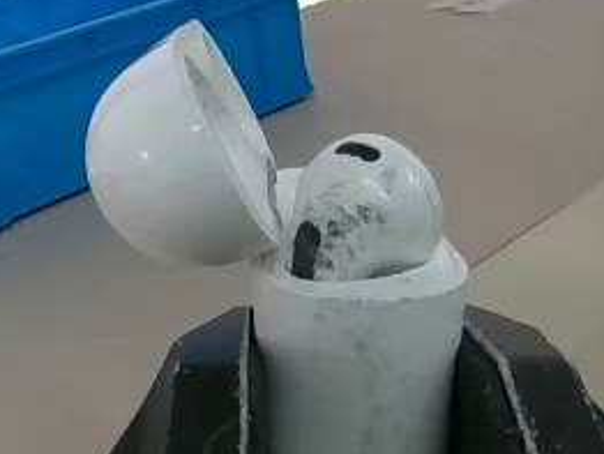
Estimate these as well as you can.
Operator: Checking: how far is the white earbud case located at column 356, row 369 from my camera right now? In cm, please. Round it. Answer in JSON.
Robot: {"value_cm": 8}
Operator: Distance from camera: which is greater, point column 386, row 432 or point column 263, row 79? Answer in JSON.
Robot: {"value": "point column 263, row 79"}
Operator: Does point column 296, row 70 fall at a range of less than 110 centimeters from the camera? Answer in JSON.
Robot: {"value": true}
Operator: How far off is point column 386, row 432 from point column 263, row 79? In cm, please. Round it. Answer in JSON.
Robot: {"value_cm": 48}
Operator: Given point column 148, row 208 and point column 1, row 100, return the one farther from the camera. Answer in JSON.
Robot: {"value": "point column 1, row 100"}
